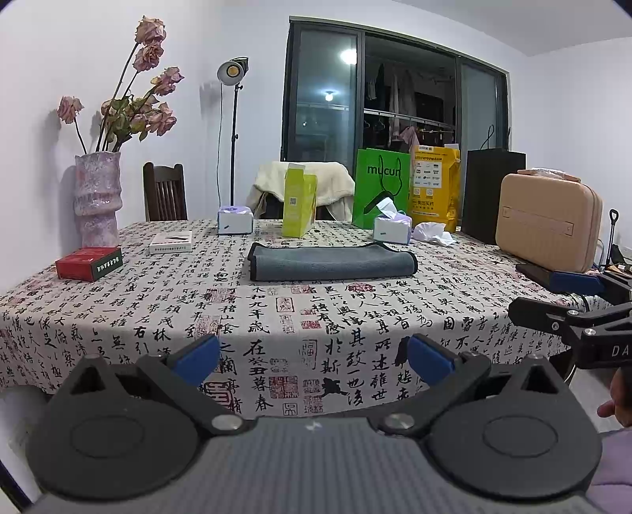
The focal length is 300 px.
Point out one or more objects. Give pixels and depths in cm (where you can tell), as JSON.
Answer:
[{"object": "patterned tablecloth", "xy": [277, 316], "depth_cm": 35.6}, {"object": "yellow-green box", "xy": [298, 202], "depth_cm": 76.0}, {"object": "beige case", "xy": [547, 222], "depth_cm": 55.8}, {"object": "vase", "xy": [97, 198], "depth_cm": 53.8}, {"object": "yellow bag", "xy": [435, 186], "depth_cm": 95.0}, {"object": "grey towel", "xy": [332, 262]}]

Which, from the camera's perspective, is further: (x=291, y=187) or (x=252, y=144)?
(x=252, y=144)

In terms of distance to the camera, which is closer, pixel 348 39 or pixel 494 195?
pixel 494 195

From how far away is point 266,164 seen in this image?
1696 mm

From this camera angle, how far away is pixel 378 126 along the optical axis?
3175 mm

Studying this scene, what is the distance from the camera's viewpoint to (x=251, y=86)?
6.564 feet

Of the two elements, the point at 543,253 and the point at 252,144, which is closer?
the point at 543,253

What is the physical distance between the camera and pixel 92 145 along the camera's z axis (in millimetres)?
596

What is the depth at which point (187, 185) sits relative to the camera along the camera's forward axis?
1.616 meters

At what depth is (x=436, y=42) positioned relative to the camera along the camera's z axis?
81.35 inches

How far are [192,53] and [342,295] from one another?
5.829ft

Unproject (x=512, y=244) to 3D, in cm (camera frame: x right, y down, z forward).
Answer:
(55.9, -5.4, 69.6)

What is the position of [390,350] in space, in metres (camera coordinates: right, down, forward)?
(0.093, 0.106, 0.345)

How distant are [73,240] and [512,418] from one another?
83.3cm

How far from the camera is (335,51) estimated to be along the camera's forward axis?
2095 millimetres

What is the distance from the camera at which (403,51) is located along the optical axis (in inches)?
90.98

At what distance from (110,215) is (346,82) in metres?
2.314

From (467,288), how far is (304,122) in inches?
87.87
